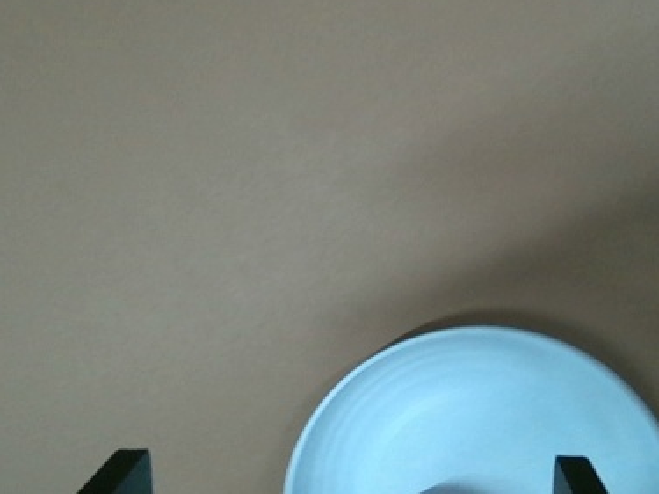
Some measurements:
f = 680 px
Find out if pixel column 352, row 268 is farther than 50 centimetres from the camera no
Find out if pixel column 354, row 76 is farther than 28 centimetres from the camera yes
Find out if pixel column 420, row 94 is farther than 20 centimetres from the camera yes
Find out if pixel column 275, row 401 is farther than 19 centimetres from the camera yes
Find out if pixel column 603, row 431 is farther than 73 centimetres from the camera no
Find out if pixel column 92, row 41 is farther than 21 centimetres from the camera yes
